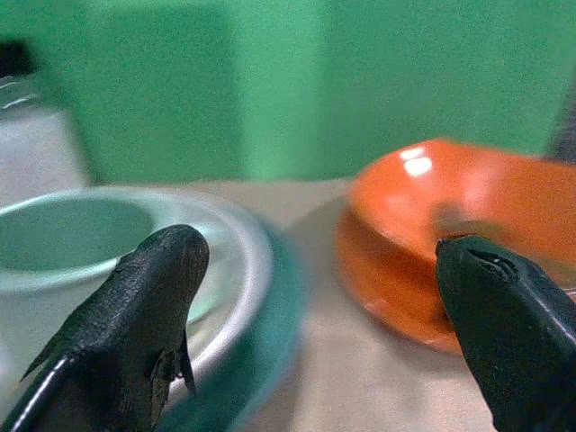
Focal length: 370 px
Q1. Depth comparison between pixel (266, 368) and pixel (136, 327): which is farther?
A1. pixel (266, 368)

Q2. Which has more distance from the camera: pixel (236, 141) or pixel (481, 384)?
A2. pixel (236, 141)

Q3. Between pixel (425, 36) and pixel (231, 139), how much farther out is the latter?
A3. 5.5 centimeters

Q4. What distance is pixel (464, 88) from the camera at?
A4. 37.4 centimeters

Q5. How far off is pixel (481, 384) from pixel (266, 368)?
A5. 13.1 centimeters

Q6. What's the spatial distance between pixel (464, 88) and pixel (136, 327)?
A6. 40.4 centimeters

